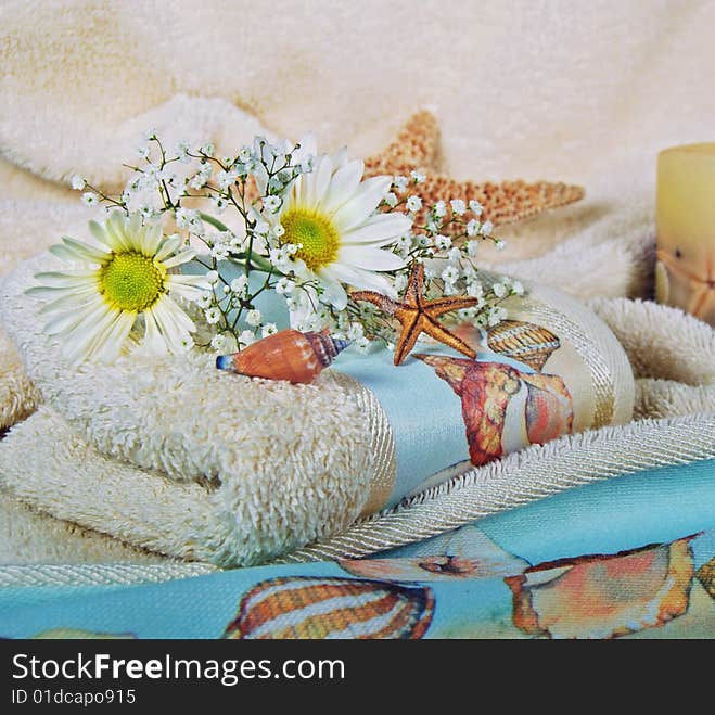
3D dist the small orange starfish at (420, 315) to pixel (16, 163) (cm): 26.4
3D dist the white daisy at (119, 290) to pixel (705, 84) (cm): 37.4
3D dist the dried starfish at (447, 188) to the white flower cluster at (295, 255) (cm): 17.2
3D dist pixel (193, 469) to pixel (48, 180) (cm): 28.3
